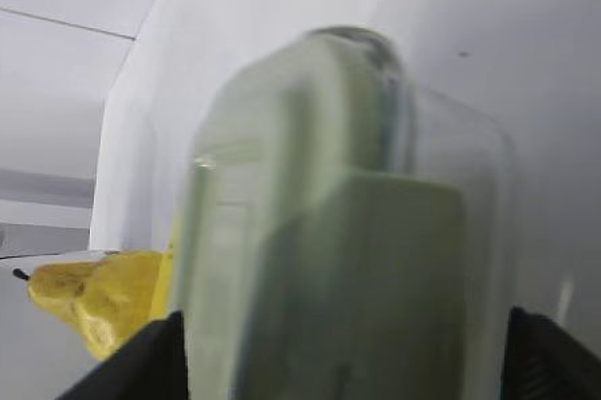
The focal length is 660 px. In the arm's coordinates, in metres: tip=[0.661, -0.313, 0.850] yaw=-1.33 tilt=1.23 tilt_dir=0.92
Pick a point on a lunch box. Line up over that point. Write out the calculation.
Lunch box: at (345, 250)
Going straight down, the gripper lands at: (341, 350)
Gap right in the image ≈ 0.013 m
Gap up in the image ≈ 0.014 m
Image right, in the arm's axes = (cos(yaw), sin(yaw)) = (cos(-1.33), sin(-1.33)) = (0.238, -0.971)
Image up, in the arm's axes = (-sin(yaw), cos(yaw)) = (0.971, 0.238)
Move = gap right * image right + gap up * image up = 0.013 * (0.238, -0.971) + 0.014 * (0.971, 0.238) = (0.017, -0.009) m
Target = tip + move = (0.661, -0.313) + (0.017, -0.009) = (0.678, -0.322) m
Length of the move = sqrt(0.017^2 + (-0.009)^2) = 0.019 m
Lined up before moving (within 0.02 m)? 0.019 < 0.02, so yes
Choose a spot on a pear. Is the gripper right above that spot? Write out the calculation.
Pear: at (97, 290)
Going straight down, the gripper lands at: (341, 350)
Gap right in the image ≈ -0.275 m
Gap up in the image ≈ 0.082 m
Image right, in the arm's axes = (cos(yaw), sin(yaw)) = (cos(-1.33), sin(-1.33)) = (0.238, -0.971)
Image up, in the arm's axes = (-sin(yaw), cos(yaw)) = (0.971, 0.238)
Move = gap right * image right + gap up * image up = -0.275 * (0.238, -0.971) + 0.082 * (0.971, 0.238) = (0.014, 0.287) m
Target = tip + move = (0.661, -0.313) + (0.014, 0.287) = (0.675, -0.026) m
Length of the move = sqrt(0.014^2 + 0.287^2) = 0.287 m
Lined up (within 0.02 m)? 0.287 >= 0.02, so no
